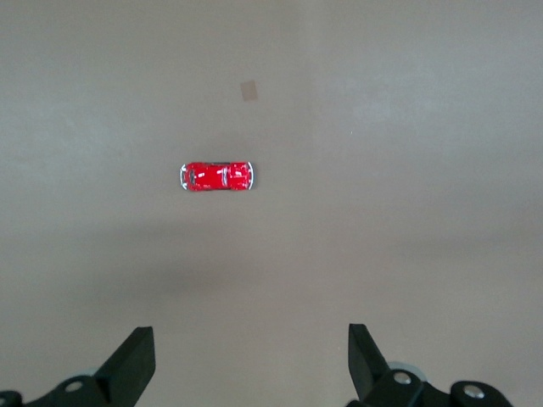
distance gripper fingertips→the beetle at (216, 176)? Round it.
38 centimeters
